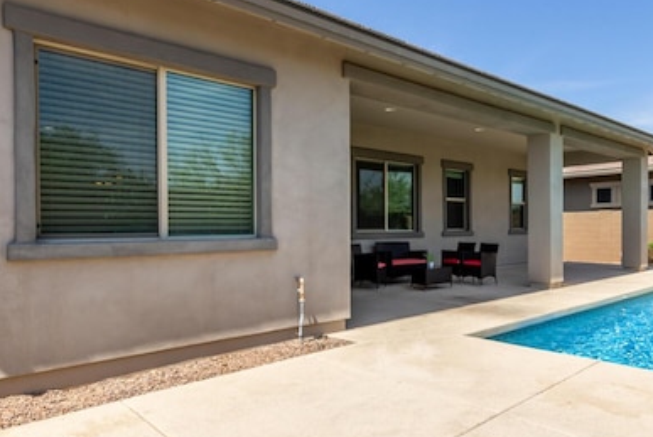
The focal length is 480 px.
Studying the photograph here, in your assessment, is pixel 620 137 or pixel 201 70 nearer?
pixel 201 70

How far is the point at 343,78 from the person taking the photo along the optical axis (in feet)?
22.2

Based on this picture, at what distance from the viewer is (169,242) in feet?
17.5

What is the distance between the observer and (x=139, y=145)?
5.31 m

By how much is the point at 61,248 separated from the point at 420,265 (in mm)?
7557

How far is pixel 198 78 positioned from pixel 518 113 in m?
7.15

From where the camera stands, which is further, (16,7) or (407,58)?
(407,58)

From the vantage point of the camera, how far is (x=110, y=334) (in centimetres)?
501

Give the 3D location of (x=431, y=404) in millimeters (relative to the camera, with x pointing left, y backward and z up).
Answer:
(-886, -3892, -1558)

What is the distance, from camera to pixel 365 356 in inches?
213

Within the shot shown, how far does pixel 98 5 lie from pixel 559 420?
218 inches

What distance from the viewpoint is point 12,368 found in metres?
4.56

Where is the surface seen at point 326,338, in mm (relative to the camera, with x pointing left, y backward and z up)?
(-32, -6389, -1593)

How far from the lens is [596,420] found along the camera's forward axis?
10.9 ft

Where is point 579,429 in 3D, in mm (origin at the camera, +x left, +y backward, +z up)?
(-1842, -3213, -1539)

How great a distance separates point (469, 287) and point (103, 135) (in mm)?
8293

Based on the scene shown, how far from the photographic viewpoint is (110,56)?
5131mm

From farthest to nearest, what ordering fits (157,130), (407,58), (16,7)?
1. (407,58)
2. (157,130)
3. (16,7)

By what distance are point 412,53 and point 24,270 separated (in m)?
5.30

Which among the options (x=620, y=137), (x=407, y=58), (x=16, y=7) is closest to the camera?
(x=16, y=7)

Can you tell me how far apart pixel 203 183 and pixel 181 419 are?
269cm

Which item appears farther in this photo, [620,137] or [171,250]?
[620,137]

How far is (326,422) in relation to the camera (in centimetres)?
367
